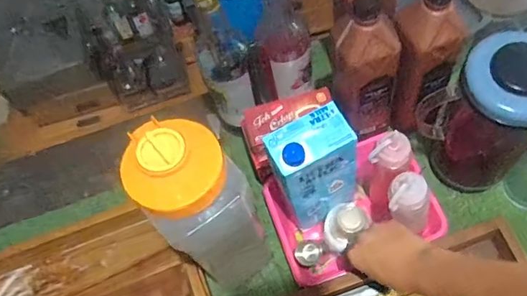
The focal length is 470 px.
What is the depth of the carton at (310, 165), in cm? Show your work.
Edges: (281, 127), (323, 222)
Actual size ≈ 13.2 cm
Size in the image = sqrt((323 - 281)^2 + (222 - 127)^2) = 104 px
Depth = focal length * actual size / size in the image = 470 * 13.2 / 104 = 59.7 cm
